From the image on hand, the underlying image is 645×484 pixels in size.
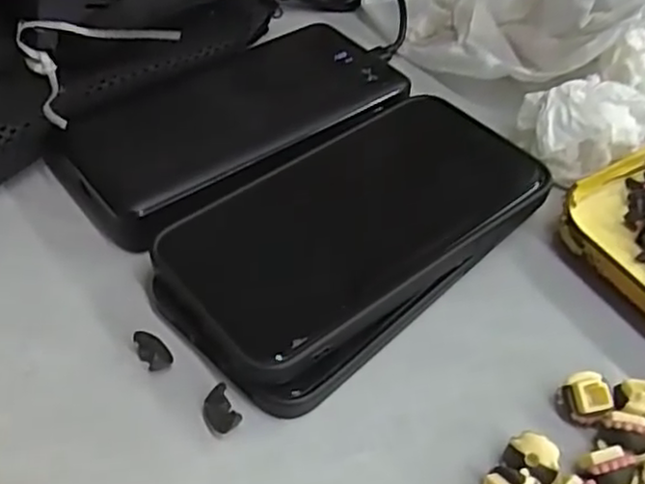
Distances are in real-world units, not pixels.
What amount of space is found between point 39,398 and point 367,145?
166mm

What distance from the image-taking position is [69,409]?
238 mm

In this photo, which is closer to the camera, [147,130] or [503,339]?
[503,339]

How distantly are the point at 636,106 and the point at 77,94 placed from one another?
0.817ft

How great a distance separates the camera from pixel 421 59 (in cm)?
38.6

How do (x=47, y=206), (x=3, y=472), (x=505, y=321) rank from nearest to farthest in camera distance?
(x=3, y=472) → (x=505, y=321) → (x=47, y=206)

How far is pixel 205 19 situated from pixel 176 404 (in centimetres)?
18.6

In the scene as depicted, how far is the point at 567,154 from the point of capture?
1.053 feet

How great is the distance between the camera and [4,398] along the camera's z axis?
9.36 inches

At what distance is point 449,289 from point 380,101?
0.10m

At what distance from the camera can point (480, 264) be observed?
0.29 meters

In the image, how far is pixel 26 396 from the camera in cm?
23.9

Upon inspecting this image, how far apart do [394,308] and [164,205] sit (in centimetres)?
9.9

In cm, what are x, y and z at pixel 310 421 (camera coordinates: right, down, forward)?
(-0.4, 6.1, 23.9)

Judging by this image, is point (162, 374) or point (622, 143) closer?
point (162, 374)

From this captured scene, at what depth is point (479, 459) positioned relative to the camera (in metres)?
0.23

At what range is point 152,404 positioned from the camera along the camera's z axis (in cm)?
24.0

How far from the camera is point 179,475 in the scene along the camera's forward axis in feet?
0.73

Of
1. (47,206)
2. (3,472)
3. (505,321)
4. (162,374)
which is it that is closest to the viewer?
(3,472)

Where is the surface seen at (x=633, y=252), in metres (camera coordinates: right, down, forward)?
(0.128, 0.004, 0.296)

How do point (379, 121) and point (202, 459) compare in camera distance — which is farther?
point (379, 121)

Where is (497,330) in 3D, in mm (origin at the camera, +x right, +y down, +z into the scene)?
(66, 33, 270)
